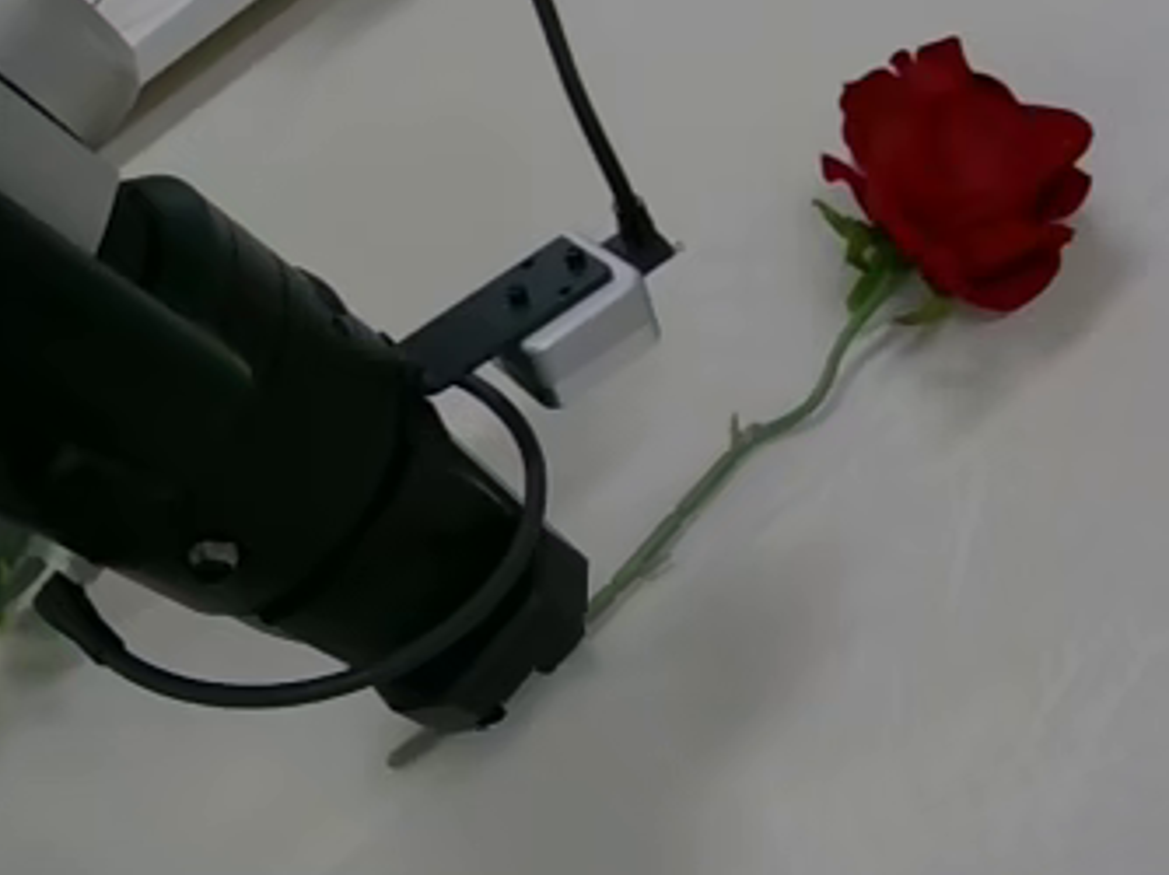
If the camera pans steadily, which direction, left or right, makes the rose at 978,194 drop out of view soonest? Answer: left
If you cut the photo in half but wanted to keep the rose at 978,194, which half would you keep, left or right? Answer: right
